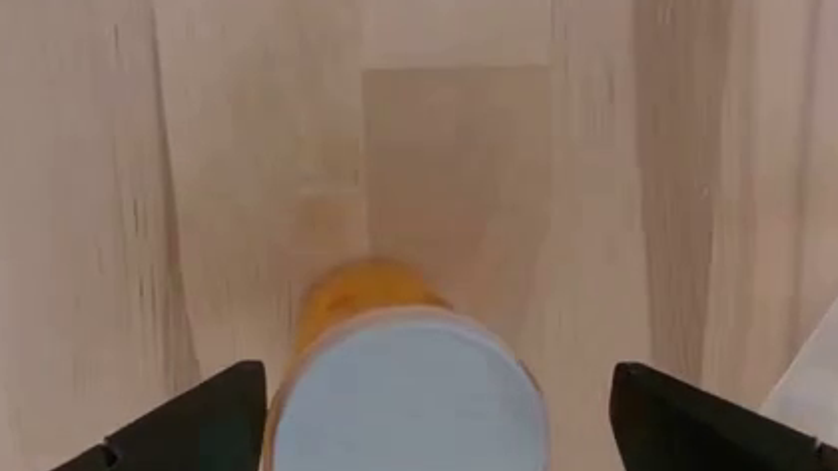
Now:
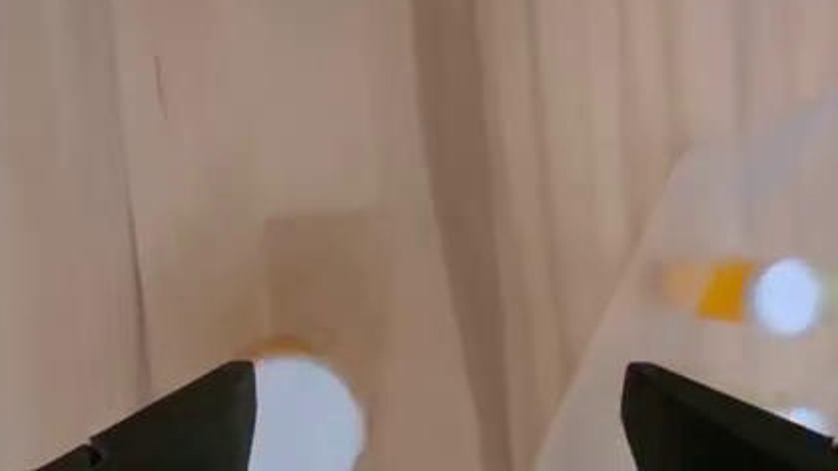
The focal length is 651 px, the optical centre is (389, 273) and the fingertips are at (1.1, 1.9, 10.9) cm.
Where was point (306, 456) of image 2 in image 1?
[440, 464]
